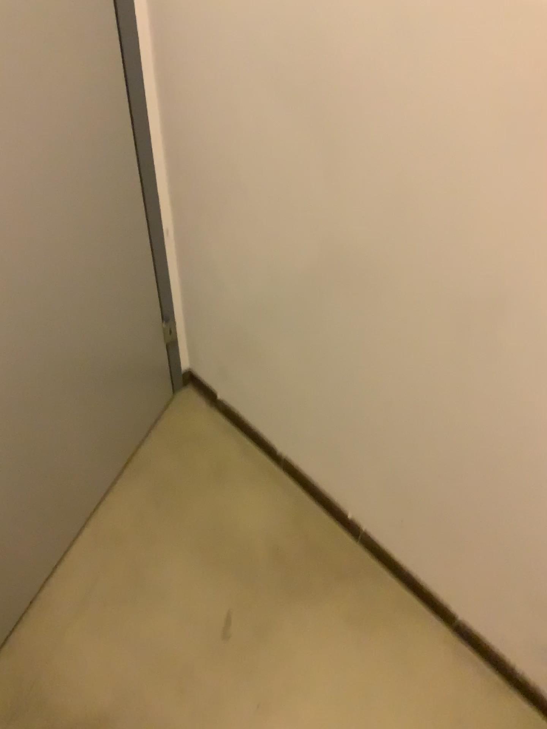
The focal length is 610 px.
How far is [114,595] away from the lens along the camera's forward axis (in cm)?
128

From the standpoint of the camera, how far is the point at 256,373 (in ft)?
4.48

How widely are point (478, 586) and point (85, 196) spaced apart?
98 centimetres

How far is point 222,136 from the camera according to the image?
1.02m

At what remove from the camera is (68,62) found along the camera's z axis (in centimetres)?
89

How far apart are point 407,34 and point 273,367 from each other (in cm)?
74

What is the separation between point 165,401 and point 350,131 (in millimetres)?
1000

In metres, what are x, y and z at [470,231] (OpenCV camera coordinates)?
(0.24, -0.15, 0.74)

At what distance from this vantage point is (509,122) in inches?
25.0

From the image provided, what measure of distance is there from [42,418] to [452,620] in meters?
0.90

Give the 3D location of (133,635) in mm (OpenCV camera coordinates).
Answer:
(-278, 559, 1224)

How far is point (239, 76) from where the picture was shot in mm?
919

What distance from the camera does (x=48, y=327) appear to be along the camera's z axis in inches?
40.8

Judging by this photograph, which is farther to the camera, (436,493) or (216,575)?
(216,575)

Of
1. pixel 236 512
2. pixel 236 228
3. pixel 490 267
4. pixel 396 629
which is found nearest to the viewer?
pixel 490 267

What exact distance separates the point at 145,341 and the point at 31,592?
59 centimetres

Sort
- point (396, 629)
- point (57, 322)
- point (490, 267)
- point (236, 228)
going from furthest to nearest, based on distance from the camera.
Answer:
point (396, 629), point (236, 228), point (57, 322), point (490, 267)

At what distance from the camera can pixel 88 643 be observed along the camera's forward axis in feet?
3.96

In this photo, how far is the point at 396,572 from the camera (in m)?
1.30

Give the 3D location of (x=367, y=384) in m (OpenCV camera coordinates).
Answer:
(0.17, 0.05, 1.07)

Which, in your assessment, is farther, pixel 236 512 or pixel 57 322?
pixel 236 512

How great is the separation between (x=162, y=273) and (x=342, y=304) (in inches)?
21.1

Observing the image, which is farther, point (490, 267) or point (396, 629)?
point (396, 629)
